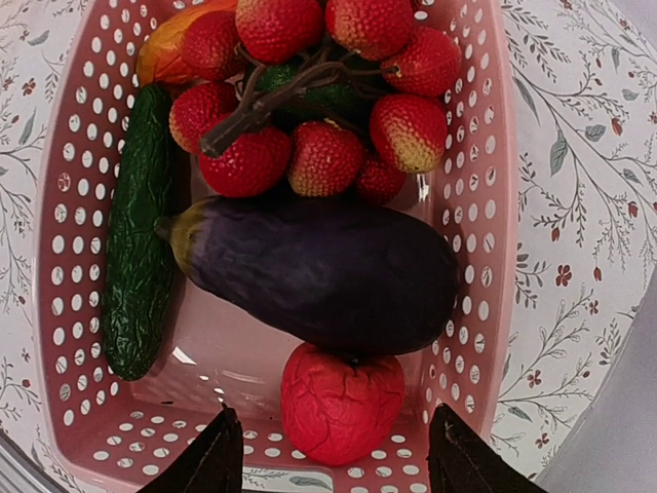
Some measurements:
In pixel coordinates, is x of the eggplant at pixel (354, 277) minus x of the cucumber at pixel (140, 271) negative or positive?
Positive
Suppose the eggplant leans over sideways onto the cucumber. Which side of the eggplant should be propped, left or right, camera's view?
Left
